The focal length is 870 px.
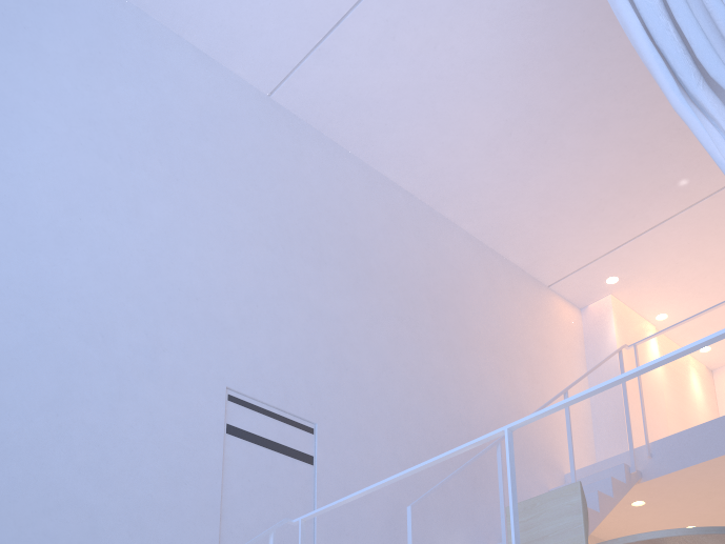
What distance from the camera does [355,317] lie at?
337cm

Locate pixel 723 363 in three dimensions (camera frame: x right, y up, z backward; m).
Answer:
(2.05, -0.52, -5.13)

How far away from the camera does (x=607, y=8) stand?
3.37 metres

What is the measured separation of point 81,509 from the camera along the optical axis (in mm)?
2191

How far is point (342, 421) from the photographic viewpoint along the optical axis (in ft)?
10.0

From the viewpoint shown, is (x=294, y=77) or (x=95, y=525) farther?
(x=294, y=77)

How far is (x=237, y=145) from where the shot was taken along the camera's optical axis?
11.0 ft

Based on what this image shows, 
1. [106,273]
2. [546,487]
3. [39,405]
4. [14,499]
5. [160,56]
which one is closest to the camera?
[14,499]

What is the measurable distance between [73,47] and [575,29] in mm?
1669

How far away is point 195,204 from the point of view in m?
3.05

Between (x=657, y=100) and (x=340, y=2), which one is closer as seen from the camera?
(x=340, y=2)

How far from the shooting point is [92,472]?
2270 mm

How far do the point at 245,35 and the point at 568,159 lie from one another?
1373mm

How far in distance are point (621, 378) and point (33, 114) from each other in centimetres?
192

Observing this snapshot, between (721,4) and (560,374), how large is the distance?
246 centimetres

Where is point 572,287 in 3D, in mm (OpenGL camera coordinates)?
(1035, -96, -4551)

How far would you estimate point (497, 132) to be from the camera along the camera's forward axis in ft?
12.4

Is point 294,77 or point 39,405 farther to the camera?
point 294,77

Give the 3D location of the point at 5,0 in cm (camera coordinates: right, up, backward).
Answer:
(-105, 75, -289)

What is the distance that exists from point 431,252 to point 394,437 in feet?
3.25

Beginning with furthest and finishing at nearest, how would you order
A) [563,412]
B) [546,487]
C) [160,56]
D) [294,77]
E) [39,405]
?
1. [563,412]
2. [546,487]
3. [294,77]
4. [160,56]
5. [39,405]

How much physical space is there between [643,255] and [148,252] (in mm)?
2510

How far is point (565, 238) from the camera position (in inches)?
168
